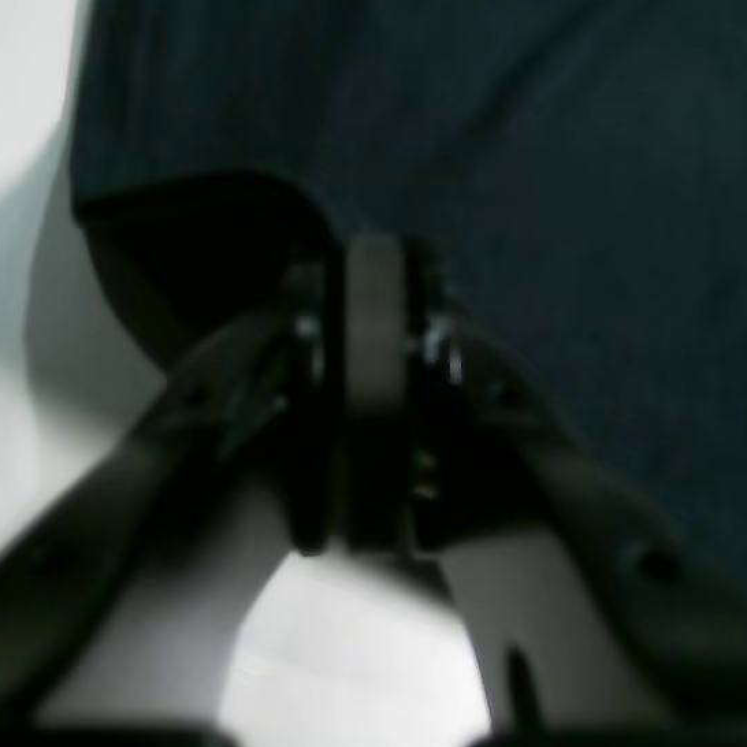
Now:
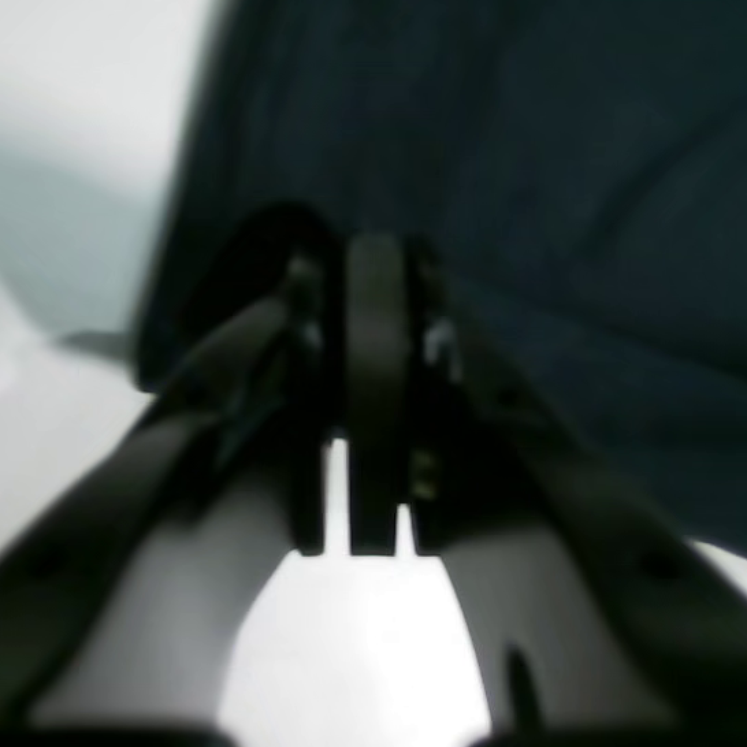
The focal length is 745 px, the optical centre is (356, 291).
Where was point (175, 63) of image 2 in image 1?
[49, 39]
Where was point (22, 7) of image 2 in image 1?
out of view
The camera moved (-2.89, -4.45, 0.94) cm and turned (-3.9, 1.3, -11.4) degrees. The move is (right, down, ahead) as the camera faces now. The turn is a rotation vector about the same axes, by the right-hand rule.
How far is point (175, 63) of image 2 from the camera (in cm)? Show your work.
In image 1: (49, 39)
Lens distortion: small
With the camera's turn undone = (49, 39) rotated by (3.9, -1.3, 11.4) degrees = (83, -82)
Shift in y = -82 − 63 = -145 px
Pixels from centre = -82 − 291 = -373 px
Depth = (focal length × move down − pixels from centre × move ahead) / shift = (745 × (-4.45) − (-373) × 0.94) / (-145) = (-3315.25 − (-350.62)) / (-145) = -2964.63 / (-145) = 20.4 cm
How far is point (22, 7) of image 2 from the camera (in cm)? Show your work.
In image 1: out of view, so can't triangulate
Estimated depth ≈ 19.4 cm
